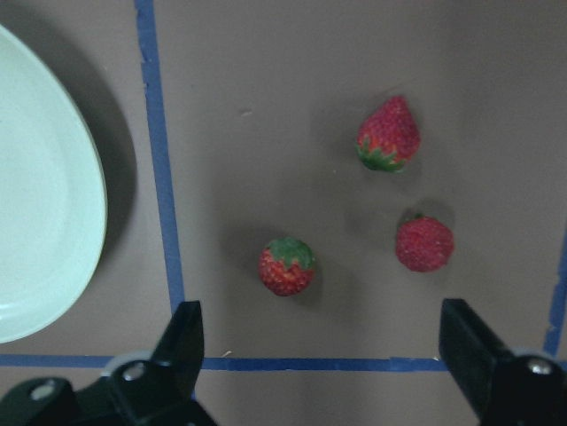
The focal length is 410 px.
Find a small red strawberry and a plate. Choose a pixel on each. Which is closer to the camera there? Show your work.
Small red strawberry: at (388, 138), depth ≈ 20.0 cm
Plate: at (51, 177), depth ≈ 23.1 cm
Depths: 20.0 < 23.1
Answer: small red strawberry
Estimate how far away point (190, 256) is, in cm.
25.3
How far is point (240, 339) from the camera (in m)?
0.27
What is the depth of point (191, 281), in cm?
25.8
